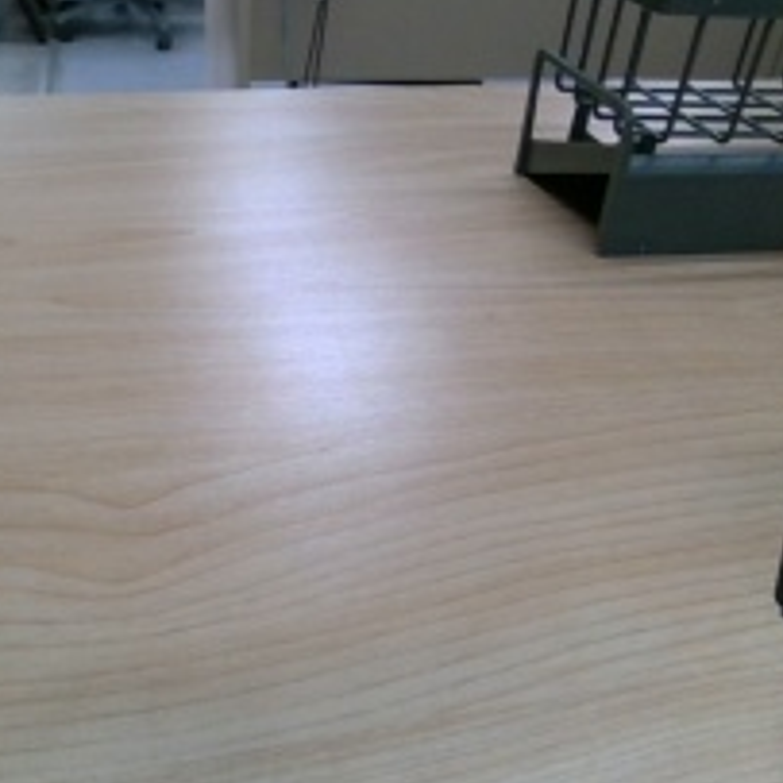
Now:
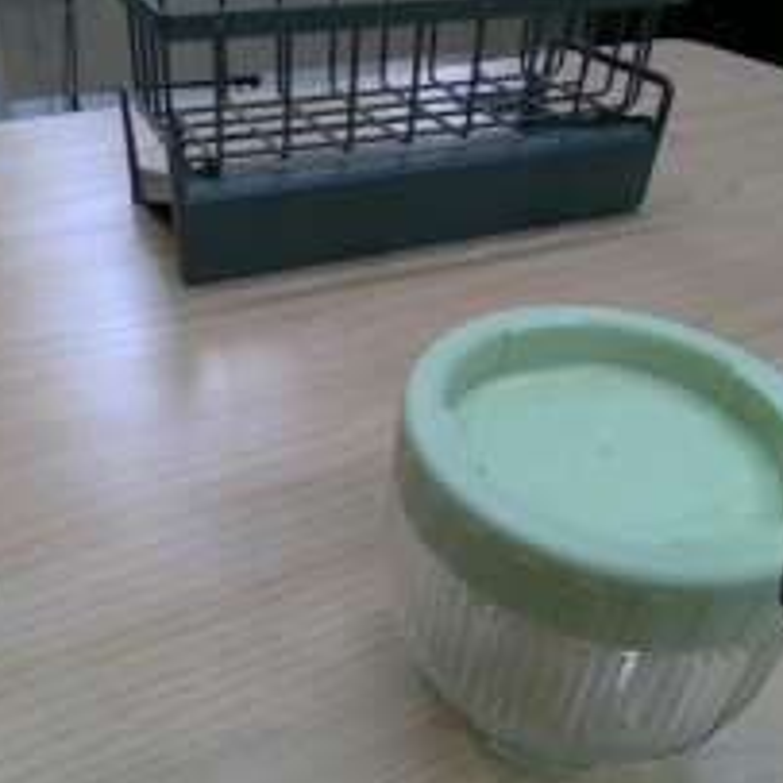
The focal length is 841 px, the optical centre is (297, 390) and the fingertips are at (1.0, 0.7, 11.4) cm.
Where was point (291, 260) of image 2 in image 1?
[702, 244]
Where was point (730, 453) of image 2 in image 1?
out of view
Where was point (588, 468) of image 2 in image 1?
out of view
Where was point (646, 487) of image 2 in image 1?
out of view
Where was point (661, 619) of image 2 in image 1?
out of view
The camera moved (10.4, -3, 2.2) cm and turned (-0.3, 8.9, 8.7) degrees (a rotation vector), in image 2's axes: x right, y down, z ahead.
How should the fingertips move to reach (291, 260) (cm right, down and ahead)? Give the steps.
In image 1: (702, 244)
Lens distortion: small
Without the rotation = (702, 244) rotated by (0.3, -8.9, -8.7) degrees = (527, 201)
Parallax in x = 527 - 291 = 236 px
Pixels from centre = 527 - 297 = 230 px
Depth = (focal length * move right - pixels from centre * move ahead) / parallax = (841 * 10.4 - 230 * 2.2) / 236 = (8746.4 - 506) / 236 = 8240.4 / 236 = 34.9 cm
Right of the camera = (x - centre x) * depth / focal length = (291 - 297) * 34.9 / 841 = -0.2 cm
Down from the camera = (y - centre y) * depth / focal length = (260 - 390) * 34.9 / 841 = -5.4 cm
From the fingertips = (right, down, depth) - fingertips = (-0.2, -5.4, 34.9) - (1.0, 0.7, 11.4) = (-1.2, -6.1, 23.5) cm
If I closed now, would that point be between the fingertips? no
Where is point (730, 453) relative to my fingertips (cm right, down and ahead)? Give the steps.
In image 1: out of view, so can't triangulate
Estimated depth: about 16.1 cm
Right of the camera = (x - centre x) * depth / focal length = (730 - 297) * 16.1 / 841 = 8.3 cm
Down from the camera = (y - centre y) * depth / focal length = (453 - 390) * 16.1 / 841 = 1.2 cm
From the fingertips = (right, down, depth) - fingertips = (8.3, 1.2, 16.1) - (1.0, 0.7, 11.4) = (7.3, 0.5, 4.7) cm
If I closed now, would that point be between the fingertips? no
